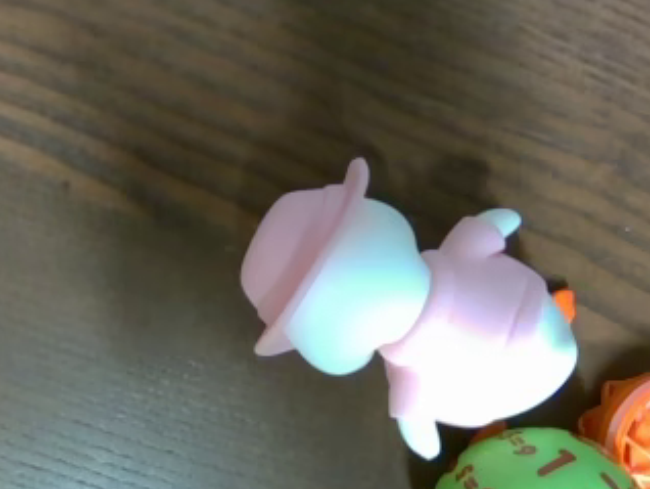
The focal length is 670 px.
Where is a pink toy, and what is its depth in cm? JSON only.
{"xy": [354, 297], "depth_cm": 18.1}
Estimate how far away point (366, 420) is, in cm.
23.2
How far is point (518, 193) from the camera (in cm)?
23.6
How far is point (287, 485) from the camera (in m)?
0.229
